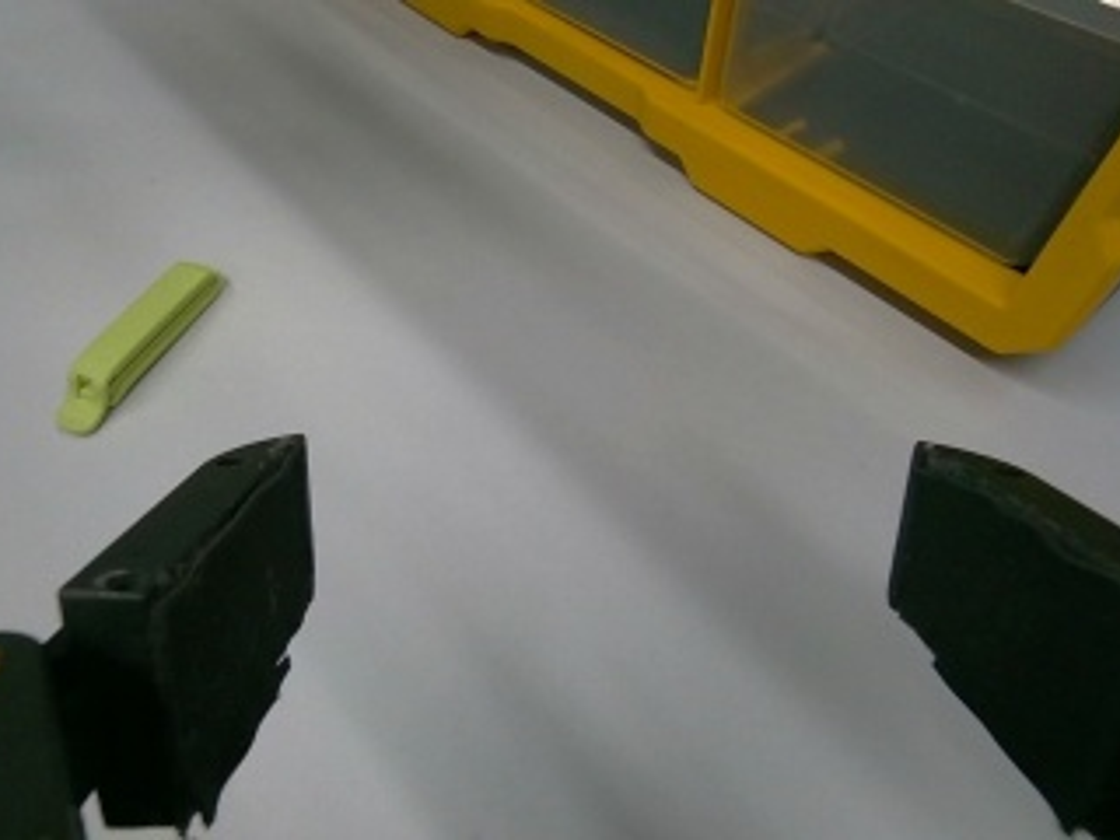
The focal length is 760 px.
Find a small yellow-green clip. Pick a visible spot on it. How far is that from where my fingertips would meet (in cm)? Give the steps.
Where the fingertips would meet: pixel (587, 464), depth ≈ 11.2 cm
Small yellow-green clip: pixel (138, 337), depth ≈ 22.5 cm
Ahead = object depth - fingertip depth = 22.5 - 11.2 = 11.3 cm
Right of the fingertips ≈ -12.4 cm
Down from the fingertips ≈ -3.1 cm
Distance = sqrt(ahead^2 + right^2 + down^2) = sqrt(11.3^2 + (-12.4)^2 + (-3.1)^2) = 17.1 cm
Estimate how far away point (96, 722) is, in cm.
6.5
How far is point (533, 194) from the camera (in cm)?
27.8
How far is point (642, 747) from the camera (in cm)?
16.3
